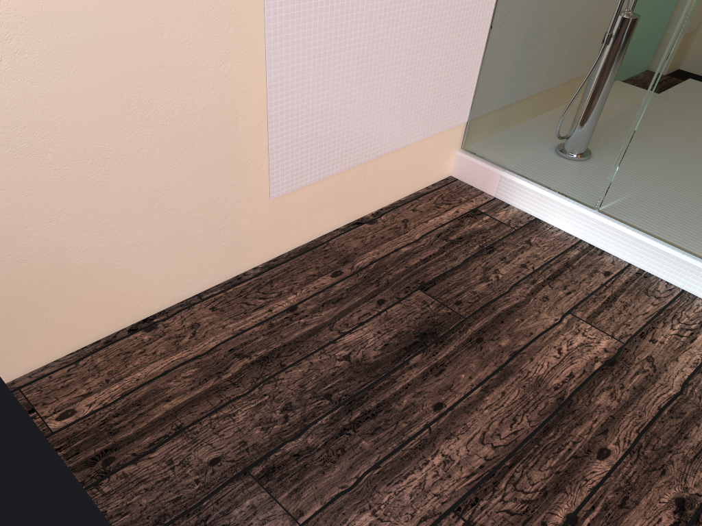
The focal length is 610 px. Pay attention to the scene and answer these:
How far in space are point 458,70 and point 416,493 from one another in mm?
1616

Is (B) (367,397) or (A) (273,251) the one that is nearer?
(B) (367,397)

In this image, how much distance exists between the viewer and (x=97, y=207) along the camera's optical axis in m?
1.58

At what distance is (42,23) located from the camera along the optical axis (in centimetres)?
125

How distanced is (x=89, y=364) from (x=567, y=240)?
1.80 m

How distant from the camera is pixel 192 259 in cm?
193

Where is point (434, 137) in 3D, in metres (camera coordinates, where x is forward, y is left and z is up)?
(2.51, -0.34, 0.62)

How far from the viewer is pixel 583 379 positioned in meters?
1.86

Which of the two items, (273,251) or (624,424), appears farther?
(273,251)

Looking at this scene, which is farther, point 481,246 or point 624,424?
point 481,246

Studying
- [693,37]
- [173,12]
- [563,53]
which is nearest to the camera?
[173,12]

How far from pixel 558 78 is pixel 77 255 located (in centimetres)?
175

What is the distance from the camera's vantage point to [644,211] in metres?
2.23

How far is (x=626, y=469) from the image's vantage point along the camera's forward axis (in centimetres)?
163

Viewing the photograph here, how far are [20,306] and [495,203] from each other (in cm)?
186

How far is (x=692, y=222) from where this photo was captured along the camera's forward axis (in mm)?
2118

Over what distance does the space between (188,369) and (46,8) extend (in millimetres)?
989

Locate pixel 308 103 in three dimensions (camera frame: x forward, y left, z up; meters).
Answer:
(1.90, 0.13, 0.57)

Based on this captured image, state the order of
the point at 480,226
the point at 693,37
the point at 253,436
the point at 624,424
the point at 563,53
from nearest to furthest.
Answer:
the point at 253,436 < the point at 624,424 < the point at 693,37 < the point at 563,53 < the point at 480,226

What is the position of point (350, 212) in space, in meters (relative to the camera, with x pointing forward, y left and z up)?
(2.40, 0.00, 0.29)

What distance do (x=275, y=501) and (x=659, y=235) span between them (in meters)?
1.67

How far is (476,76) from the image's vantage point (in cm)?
247

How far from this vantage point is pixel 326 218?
90.8 inches
